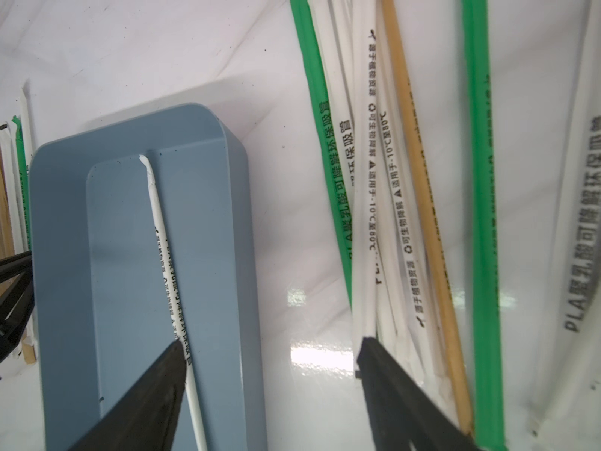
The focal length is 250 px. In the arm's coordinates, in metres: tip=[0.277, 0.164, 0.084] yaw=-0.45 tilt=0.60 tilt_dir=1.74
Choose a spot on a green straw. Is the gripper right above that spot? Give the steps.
Green straw: at (345, 226)
Where the gripper would land: (315, 307)
Gap right in the image ≈ 0.019 m
Gap up in the image ≈ 0.049 m
Image right, in the arm's axes = (cos(yaw), sin(yaw)) = (cos(-0.45), sin(-0.45)) = (0.900, -0.435)
Image up, in the arm's axes = (-sin(yaw), cos(yaw)) = (0.435, 0.900)
Move = gap right × image right + gap up × image up = 0.019 × (0.900, -0.435) + 0.049 × (0.435, 0.900) = (0.038, 0.036) m
New position = tip + move = (0.277, 0.164) + (0.038, 0.036) = (0.315, 0.200) m
Distance to move = √(0.038² + 0.036²) = 0.052 m
Lined up (within 0.02 m)? 0.052 ≥ 0.02, so no
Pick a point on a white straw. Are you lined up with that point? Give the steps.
White straw: at (163, 245)
Where the gripper would land: (315, 307)
Gap right in the image ≈ -0.119 m
Gap up in the image ≈ 0.034 m
Image right, in the arm's axes = (cos(yaw), sin(yaw)) = (cos(-0.45), sin(-0.45)) = (0.900, -0.435)
Image up, in the arm's axes = (-sin(yaw), cos(yaw)) = (0.435, 0.900)
Move = gap right × image right + gap up × image up = -0.119 × (0.900, -0.435) + 0.034 × (0.435, 0.900) = (-0.092, 0.082) m
New position = tip + move = (0.277, 0.164) + (-0.092, 0.082) = (0.185, 0.246) m
Distance to move = √((-0.092)² + 0.082²) = 0.123 m
Lined up (within 0.02 m)? 0.123 ≥ 0.02, so no
